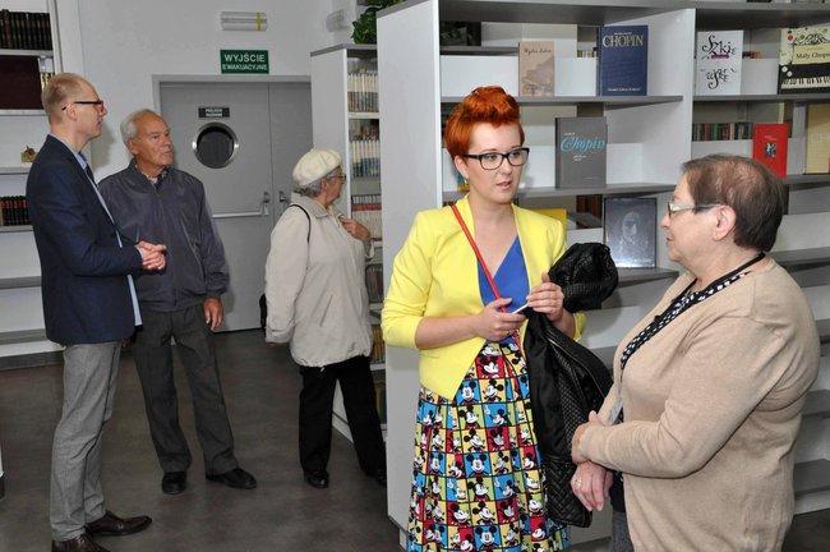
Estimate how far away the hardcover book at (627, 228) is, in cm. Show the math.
Edges: (630, 197), (630, 268)
True size ≈ 25.9 cm
Size in the image = 268 − 197 = 71 px
Focal length ≈ 990 px
Depth = focal length × true size ÷ size in the image = 990 × 25.9 ÷ 71 = 361.1 cm
